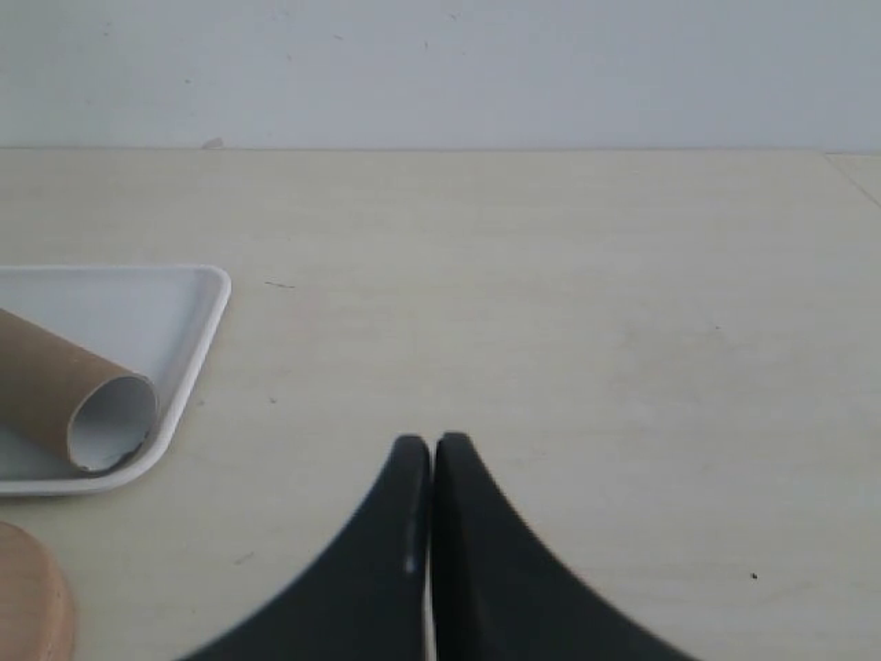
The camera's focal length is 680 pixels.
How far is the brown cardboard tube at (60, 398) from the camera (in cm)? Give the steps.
True size: about 4.9 cm
Edges: (38, 444), (85, 349)
Size in pixels = sqrt((85 - 38)^2 + (444 - 349)^2) = 106 px
Depth = focal length * true size / size in pixels = 680 * 4.9 / 106 = 31.4 cm
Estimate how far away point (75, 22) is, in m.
0.609
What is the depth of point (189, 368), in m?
0.394
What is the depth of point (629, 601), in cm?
28.1
